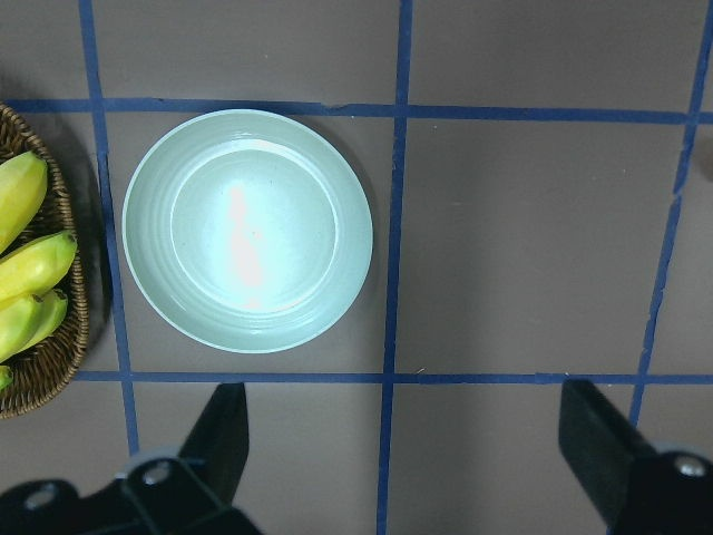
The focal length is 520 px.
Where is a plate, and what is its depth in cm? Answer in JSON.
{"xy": [246, 217], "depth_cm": 42.5}
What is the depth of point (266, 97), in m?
0.406
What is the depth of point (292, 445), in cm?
49.6
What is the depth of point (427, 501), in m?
0.519
